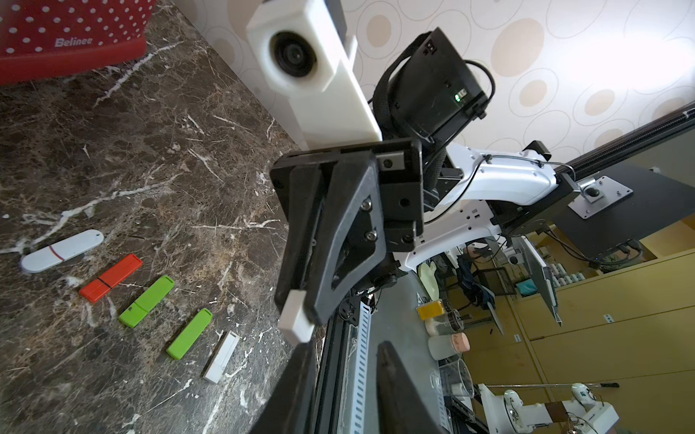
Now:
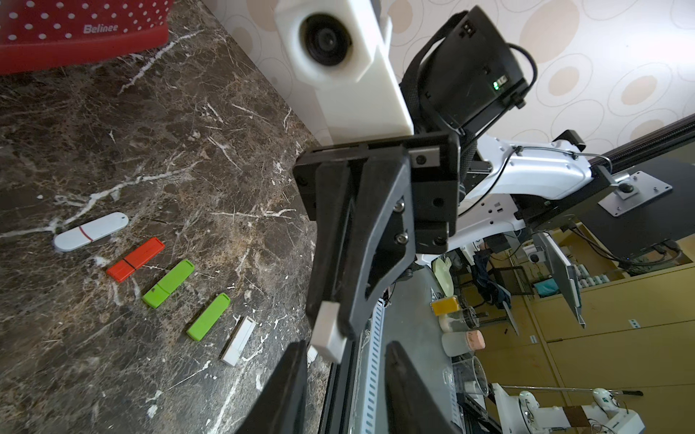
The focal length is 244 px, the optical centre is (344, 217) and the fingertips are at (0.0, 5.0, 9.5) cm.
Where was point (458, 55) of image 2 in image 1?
[423, 71]
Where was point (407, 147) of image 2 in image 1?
[375, 152]
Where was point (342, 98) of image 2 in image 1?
[312, 106]
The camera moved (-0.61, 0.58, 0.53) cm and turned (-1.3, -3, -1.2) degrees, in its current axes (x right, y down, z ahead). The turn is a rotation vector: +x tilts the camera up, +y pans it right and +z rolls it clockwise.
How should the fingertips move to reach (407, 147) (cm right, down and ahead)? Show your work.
Match in image 1: (375, 152)
Lens distortion: small, but non-square pixels can throw off triangulation
Depth by eye ≈ 14.1 cm
Right of the camera ≈ 3.6 cm
Down from the camera ≈ -3.8 cm
Offset = (right, down, depth) − fingertips = (3.6, -3.8, 14.1) − (0.0, 5.0, 9.5) = (3.6, -8.8, 4.6) cm
Between the fingers? no
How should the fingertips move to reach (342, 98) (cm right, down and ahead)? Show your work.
Match in image 1: (312, 106)
Lens distortion: small, but non-square pixels can throw off triangulation
Depth by eye ≈ 12.8 cm
Right of the camera ≈ -0.1 cm
Down from the camera ≈ -5.8 cm
Offset = (right, down, depth) − fingertips = (-0.1, -5.8, 12.8) − (0.0, 5.0, 9.5) = (-0.1, -10.8, 3.3) cm
Between the fingers? no
